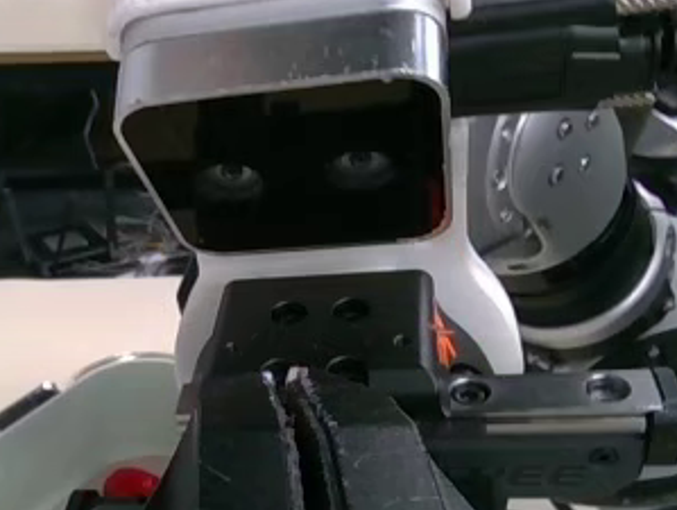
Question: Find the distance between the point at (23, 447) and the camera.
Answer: 38.7 centimetres from the camera.

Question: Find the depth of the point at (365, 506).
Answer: 6.7 centimetres from the camera.

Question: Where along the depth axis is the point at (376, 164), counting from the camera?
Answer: Looks like 12.6 centimetres.

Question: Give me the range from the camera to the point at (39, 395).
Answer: 39.4 centimetres, roughly.

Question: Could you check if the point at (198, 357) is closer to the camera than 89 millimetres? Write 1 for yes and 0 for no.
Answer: 0

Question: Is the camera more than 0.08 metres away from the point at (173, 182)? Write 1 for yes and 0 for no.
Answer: 1

